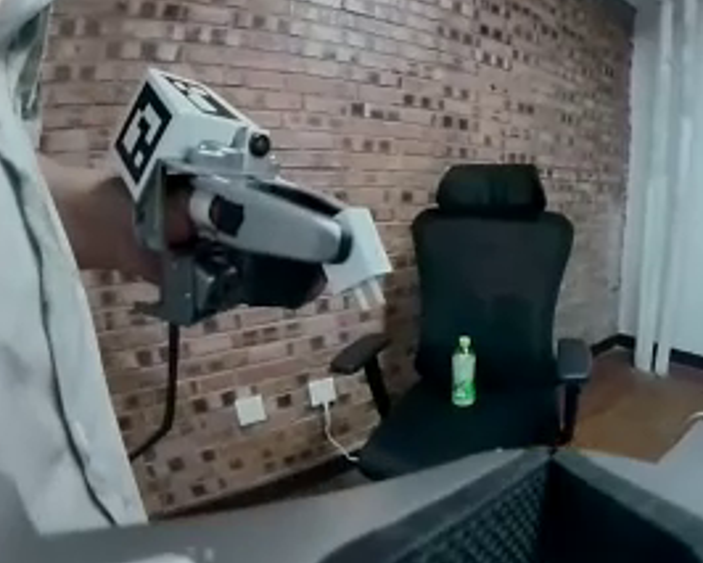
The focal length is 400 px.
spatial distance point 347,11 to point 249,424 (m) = 1.4
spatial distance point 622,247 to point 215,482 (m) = 2.4
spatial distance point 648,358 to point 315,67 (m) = 2.2
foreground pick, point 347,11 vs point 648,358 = point 347,11
